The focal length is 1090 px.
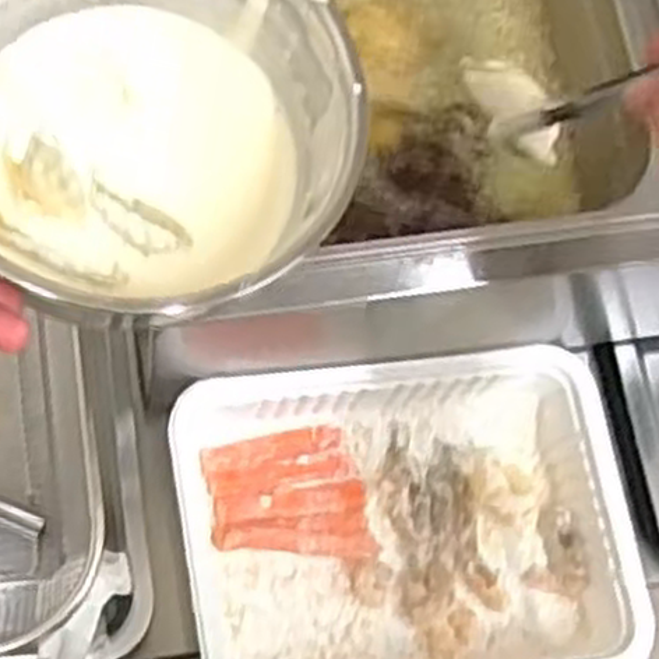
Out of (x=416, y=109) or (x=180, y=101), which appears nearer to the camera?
(x=180, y=101)

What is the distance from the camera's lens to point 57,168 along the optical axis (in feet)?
1.59

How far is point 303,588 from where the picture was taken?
65.0cm

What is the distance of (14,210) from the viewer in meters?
0.47

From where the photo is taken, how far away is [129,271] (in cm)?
47.8

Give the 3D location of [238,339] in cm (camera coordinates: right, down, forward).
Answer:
(-5.7, 0.6, 66.6)

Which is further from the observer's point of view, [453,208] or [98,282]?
[453,208]

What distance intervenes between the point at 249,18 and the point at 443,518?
32.9 cm

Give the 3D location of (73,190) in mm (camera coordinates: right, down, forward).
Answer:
(-115, -62, 482)

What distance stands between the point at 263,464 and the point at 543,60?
11.50 inches

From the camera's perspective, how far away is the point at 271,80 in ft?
1.68

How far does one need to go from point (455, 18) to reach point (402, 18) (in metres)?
0.03

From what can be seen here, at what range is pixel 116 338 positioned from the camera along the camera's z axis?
0.64m

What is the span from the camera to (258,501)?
652 mm

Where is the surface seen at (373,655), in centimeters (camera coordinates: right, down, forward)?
(2.5, 19.3, 64.3)

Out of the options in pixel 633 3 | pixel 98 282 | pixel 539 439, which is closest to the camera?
pixel 98 282

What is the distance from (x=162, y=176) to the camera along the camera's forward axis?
0.50 meters

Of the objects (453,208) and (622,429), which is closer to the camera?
(453,208)

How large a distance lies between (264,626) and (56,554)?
0.438 feet

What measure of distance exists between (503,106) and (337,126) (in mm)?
135

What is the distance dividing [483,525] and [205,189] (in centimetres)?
30.7

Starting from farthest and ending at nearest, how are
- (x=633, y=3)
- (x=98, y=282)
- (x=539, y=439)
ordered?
(x=539, y=439), (x=633, y=3), (x=98, y=282)

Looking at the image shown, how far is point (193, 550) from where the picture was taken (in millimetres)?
602
